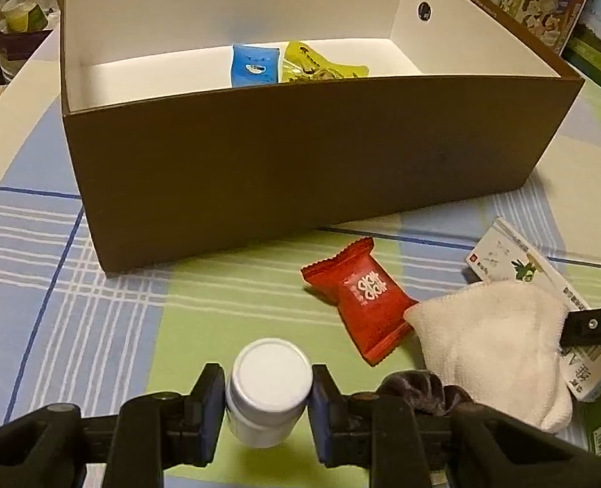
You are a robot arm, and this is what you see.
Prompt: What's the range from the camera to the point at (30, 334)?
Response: About 9.4 in from the camera.

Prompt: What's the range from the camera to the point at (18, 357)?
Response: About 9.0 in from the camera.

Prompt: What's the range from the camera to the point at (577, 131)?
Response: About 18.7 in from the camera.

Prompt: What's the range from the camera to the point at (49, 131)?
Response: About 13.5 in from the camera.

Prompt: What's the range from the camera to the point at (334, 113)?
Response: About 9.3 in from the camera.

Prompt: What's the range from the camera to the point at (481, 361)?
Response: About 8.8 in from the camera.

